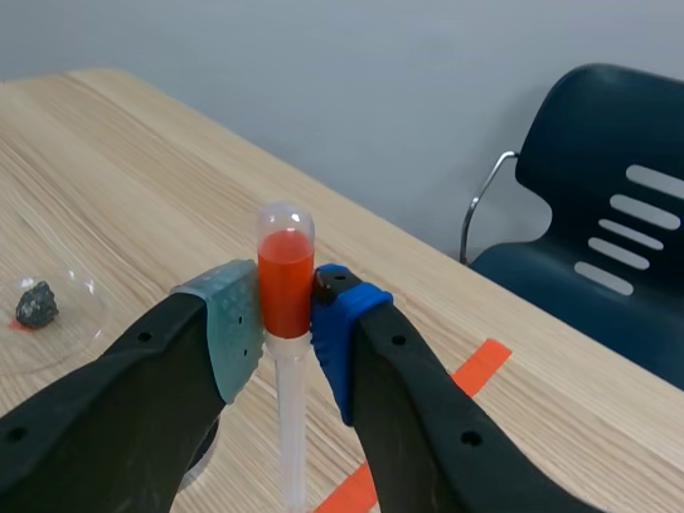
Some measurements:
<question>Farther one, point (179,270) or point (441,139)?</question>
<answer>Point (441,139)</answer>
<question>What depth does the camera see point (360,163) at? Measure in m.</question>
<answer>1.007 metres</answer>
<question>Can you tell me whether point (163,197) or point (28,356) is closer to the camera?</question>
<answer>Point (28,356)</answer>
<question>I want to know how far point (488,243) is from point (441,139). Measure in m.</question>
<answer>0.261 metres</answer>
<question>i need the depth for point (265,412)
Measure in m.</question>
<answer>0.291 metres</answer>
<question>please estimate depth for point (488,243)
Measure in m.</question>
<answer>1.061 metres</answer>
